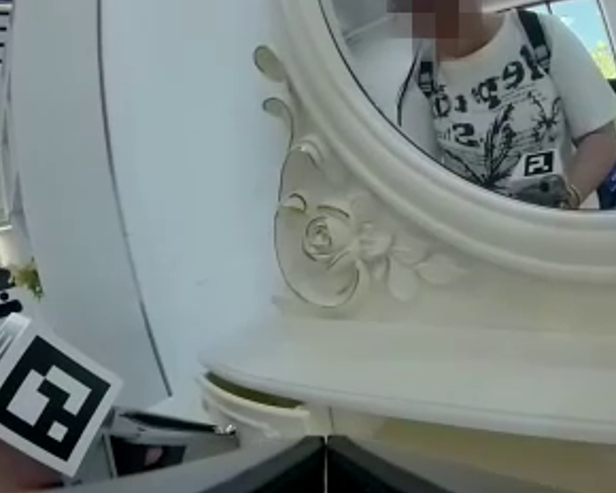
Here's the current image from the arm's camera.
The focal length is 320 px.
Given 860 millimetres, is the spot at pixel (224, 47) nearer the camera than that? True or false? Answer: True.
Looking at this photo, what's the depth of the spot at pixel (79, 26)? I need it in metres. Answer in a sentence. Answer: The depth of the spot at pixel (79, 26) is 0.748 metres.
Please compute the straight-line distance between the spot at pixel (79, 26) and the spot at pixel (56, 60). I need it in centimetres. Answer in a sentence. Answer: In the real scene, the spot at pixel (79, 26) and the spot at pixel (56, 60) are separated by 13.9 centimetres, point to point.
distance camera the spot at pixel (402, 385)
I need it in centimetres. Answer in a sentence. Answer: In camera coordinates, the spot at pixel (402, 385) has a depth of 20.8 centimetres.
